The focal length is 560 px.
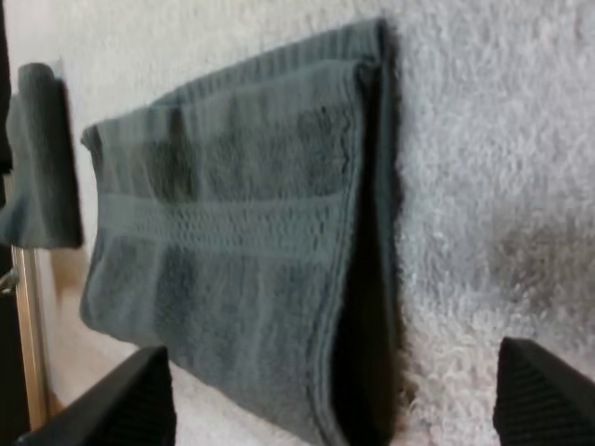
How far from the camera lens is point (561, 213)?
0.134m

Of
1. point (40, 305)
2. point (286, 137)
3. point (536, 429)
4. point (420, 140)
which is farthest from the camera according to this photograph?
point (40, 305)

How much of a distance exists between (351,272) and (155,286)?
156mm

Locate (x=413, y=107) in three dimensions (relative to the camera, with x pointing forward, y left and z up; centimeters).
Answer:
(16.7, -3.2, 3.7)

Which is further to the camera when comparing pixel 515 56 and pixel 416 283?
pixel 416 283

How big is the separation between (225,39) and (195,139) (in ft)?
0.161

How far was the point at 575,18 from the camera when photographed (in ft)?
0.419

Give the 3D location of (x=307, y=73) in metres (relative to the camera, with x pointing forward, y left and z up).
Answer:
(0.199, -0.001, 0.055)

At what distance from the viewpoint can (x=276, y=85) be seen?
215 mm

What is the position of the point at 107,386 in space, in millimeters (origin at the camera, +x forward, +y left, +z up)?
(98, 34, -27)

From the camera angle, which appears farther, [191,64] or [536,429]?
[191,64]

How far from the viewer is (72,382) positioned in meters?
0.566

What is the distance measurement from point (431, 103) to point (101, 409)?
11.8 centimetres

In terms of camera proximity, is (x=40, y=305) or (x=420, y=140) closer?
(x=420, y=140)

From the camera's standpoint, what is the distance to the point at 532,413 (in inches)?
3.68

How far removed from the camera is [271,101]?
218 millimetres

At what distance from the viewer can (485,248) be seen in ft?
0.496

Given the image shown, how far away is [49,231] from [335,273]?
1.183 ft

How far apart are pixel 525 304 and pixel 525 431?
5.3 centimetres

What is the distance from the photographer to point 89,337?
49.2 centimetres

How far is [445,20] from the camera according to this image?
0.512 feet

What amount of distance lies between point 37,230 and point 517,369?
0.475 meters

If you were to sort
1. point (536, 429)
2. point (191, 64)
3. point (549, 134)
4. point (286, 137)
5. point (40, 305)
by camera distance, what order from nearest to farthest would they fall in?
point (536, 429), point (549, 134), point (286, 137), point (191, 64), point (40, 305)
